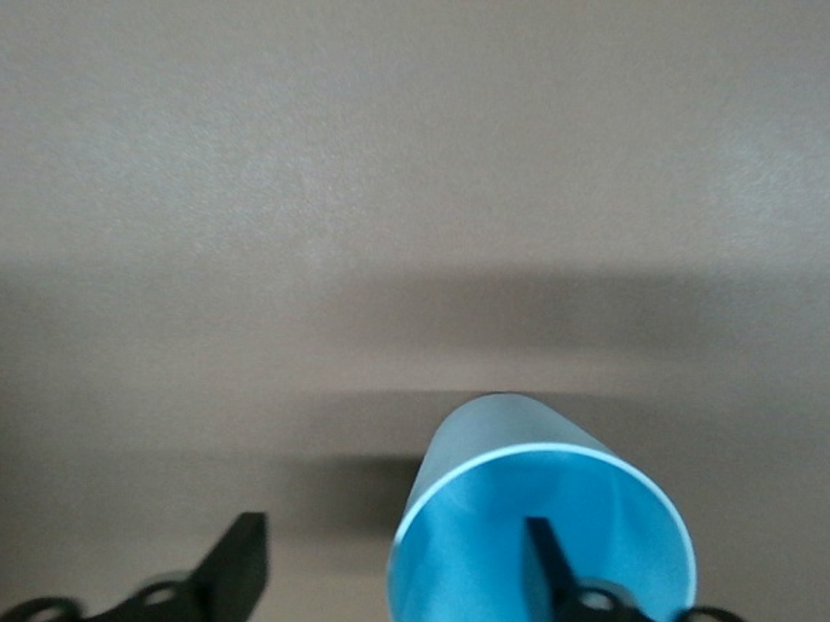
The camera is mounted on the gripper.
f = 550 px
How far the fingers are from the blue cup?
Answer:
I'd put it at 3.8 cm.
